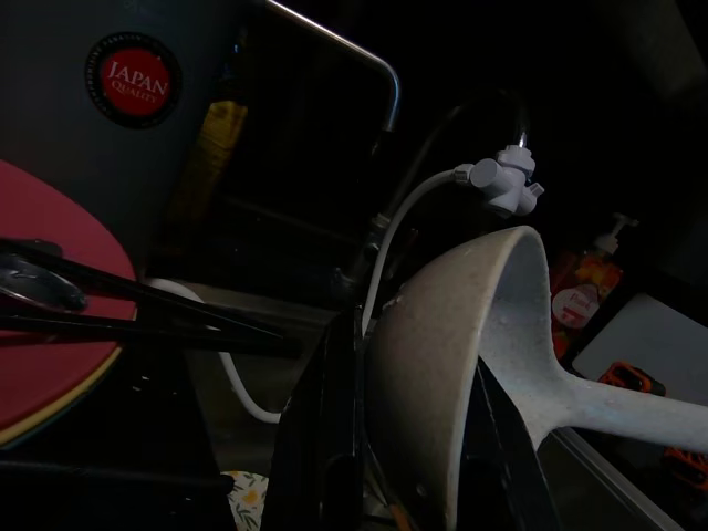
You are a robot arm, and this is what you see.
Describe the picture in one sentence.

In a dimly lit kitchen sink area, black gripper jaws are at a pale speckled ladle, with a white hose fitting, a pump bottle and a red round item nearby.

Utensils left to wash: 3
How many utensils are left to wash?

3 utensils

Tell me the distance from the viewpoint to the point @ (x=443, y=365).

about 2.7 inches

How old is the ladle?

Can't tell from the photo.

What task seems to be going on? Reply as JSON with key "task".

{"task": "handling a ladle with a gripper near a sink"}

